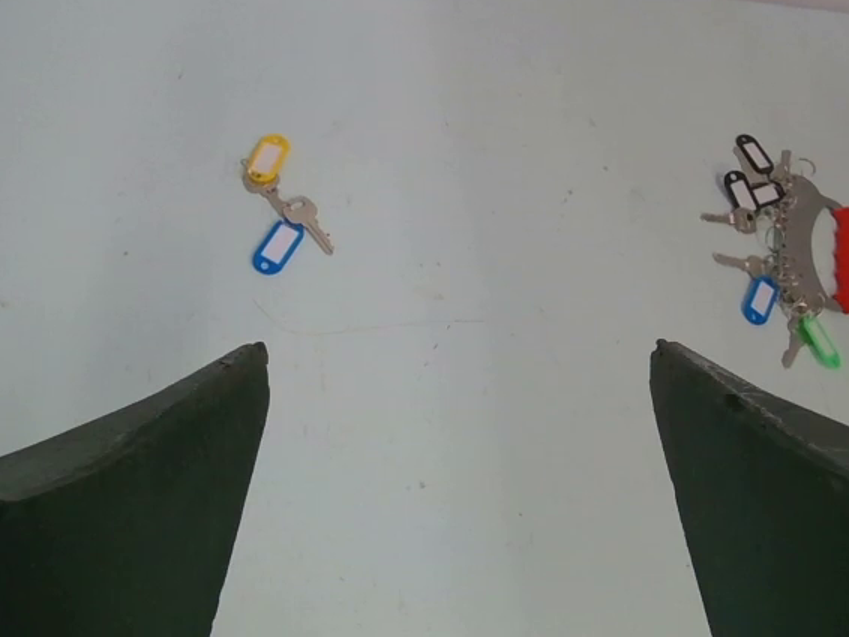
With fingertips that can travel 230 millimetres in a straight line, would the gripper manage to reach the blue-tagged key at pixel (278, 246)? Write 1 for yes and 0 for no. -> 0
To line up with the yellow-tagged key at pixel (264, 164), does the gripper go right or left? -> Left.
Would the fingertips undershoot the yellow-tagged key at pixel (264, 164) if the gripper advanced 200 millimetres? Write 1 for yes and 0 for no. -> 1
